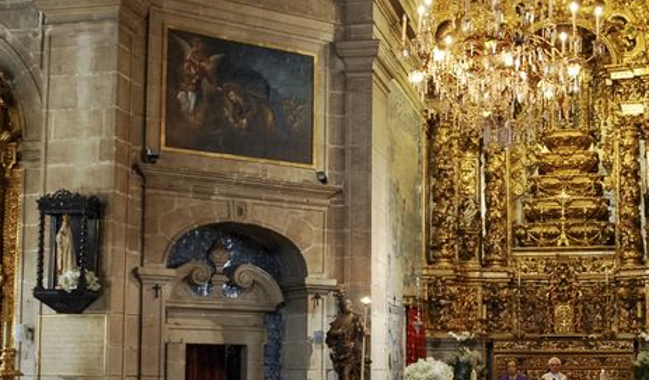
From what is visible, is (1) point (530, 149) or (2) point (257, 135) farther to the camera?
(1) point (530, 149)

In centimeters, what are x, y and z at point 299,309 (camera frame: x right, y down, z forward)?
(-38, 183, 1787)

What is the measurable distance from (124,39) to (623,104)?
1119 cm

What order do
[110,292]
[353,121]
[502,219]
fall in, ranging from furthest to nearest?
[502,219] → [353,121] → [110,292]

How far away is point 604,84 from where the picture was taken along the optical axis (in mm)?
23595

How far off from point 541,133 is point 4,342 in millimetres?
11682

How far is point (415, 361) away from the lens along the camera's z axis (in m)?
21.3

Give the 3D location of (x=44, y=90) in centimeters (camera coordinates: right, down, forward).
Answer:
(-373, -132, 1609)

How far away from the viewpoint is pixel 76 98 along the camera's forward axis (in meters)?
15.9

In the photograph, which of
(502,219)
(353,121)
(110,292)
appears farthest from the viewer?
(502,219)

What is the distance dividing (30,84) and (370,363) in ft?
21.4

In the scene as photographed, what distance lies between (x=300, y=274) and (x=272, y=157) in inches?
72.0

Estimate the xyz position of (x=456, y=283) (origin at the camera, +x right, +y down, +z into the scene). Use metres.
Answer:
(2.62, 1.87, 23.02)

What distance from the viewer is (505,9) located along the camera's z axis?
1879 centimetres

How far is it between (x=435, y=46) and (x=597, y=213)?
6.52m

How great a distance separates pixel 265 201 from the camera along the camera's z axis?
17.5 metres

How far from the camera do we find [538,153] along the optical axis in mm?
23896

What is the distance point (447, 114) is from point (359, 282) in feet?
19.0

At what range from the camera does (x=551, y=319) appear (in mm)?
22746

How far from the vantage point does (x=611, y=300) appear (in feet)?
73.9

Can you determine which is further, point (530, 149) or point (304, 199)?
point (530, 149)

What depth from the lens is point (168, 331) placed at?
16919 millimetres

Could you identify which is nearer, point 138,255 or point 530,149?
point 138,255
